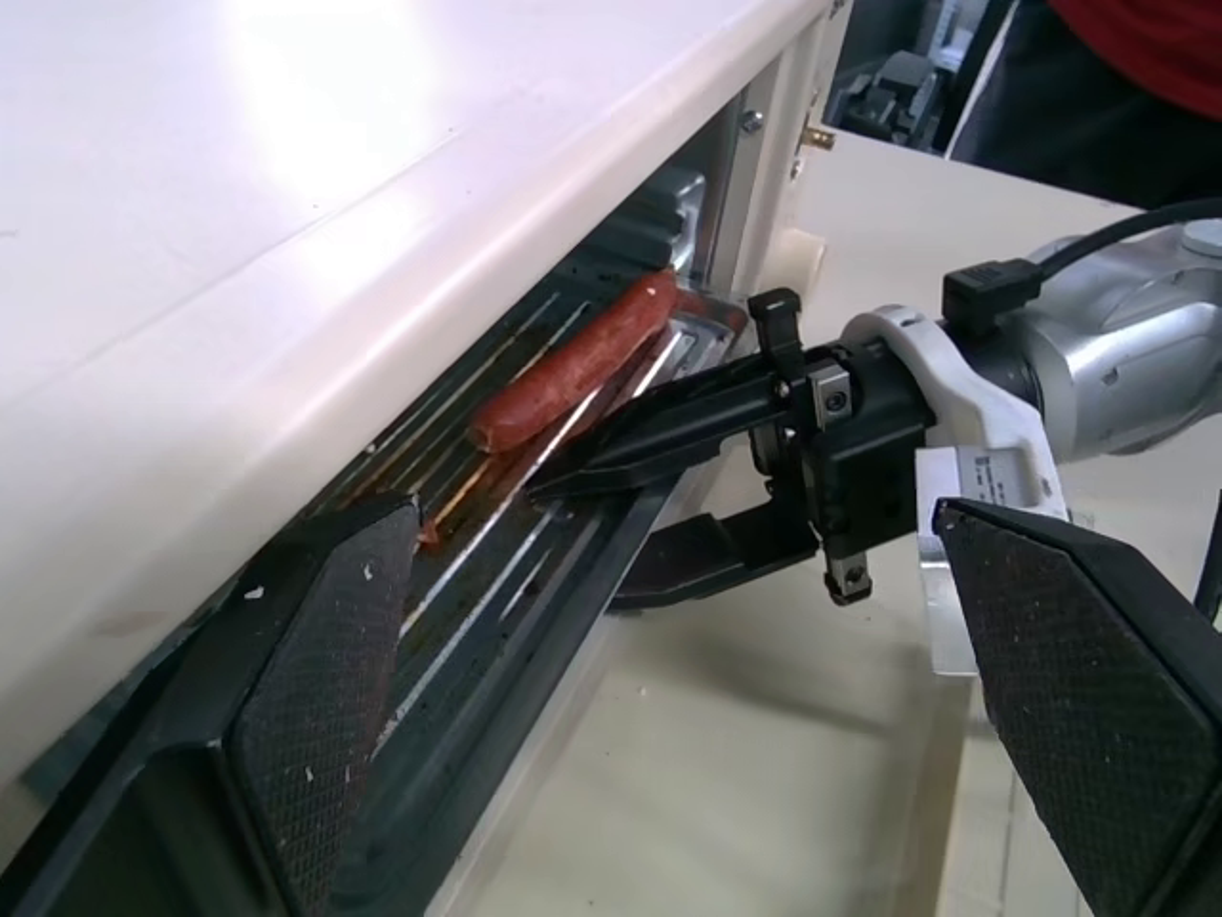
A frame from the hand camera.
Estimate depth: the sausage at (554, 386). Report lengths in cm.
Along the camera's viewing axis, the sausage at (554, 386) is 22.3 cm out.
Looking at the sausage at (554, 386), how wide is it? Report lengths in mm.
The true width of the sausage at (554, 386) is 16 mm.
